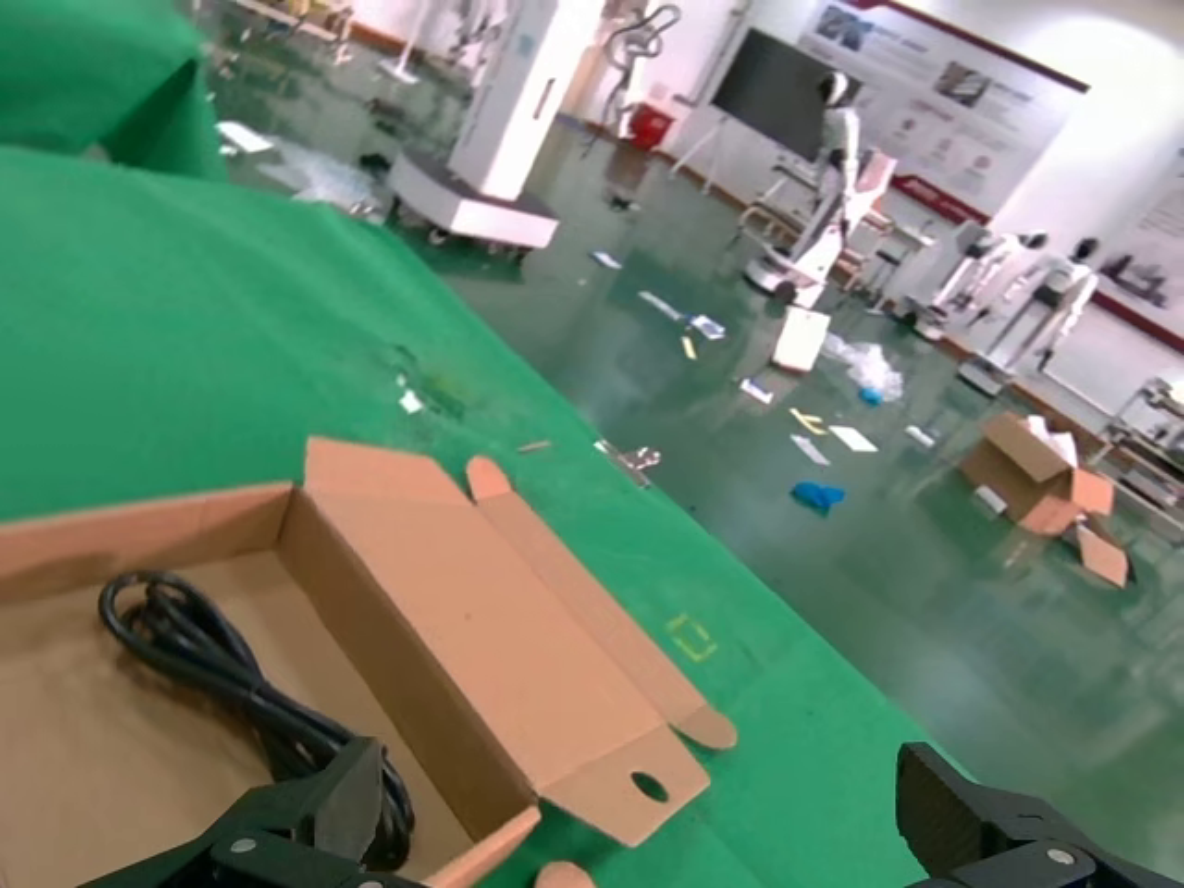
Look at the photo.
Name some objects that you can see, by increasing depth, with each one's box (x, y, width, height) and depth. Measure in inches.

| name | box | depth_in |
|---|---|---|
| black cable | [98, 572, 316, 299] | 13.9 |
| open cardboard box | [0, 440, 736, 448] | 16.5 |
| white robot | [388, 0, 217, 259] | 122.0 |
| white paper | [216, 120, 58, 34] | 123.5 |
| open cardboard box | [960, 413, 167, 172] | 146.4 |
| white paper | [829, 426, 50, 27] | 147.8 |
| clear plastic bag | [823, 335, 80, 68] | 196.5 |
| white robot | [744, 72, 153, 300] | 203.8 |
| white robot | [960, 239, 141, 157] | 226.6 |
| white wall poster | [799, 0, 291, 222] | 235.3 |
| white robot | [884, 222, 165, 118] | 241.7 |

